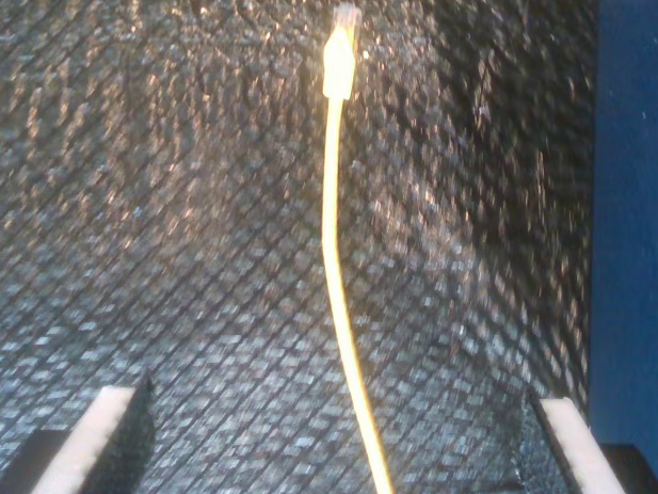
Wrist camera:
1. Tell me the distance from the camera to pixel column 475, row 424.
Pixel column 475, row 424 lies at roughly 11.3 in from the camera.
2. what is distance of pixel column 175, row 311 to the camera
By my estimate, pixel column 175, row 311 is 11.0 in from the camera.
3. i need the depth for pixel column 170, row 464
Looking through the camera, pixel column 170, row 464 is about 11.0 in away.
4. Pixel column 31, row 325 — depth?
The estimated depth of pixel column 31, row 325 from the camera is 10.9 in.
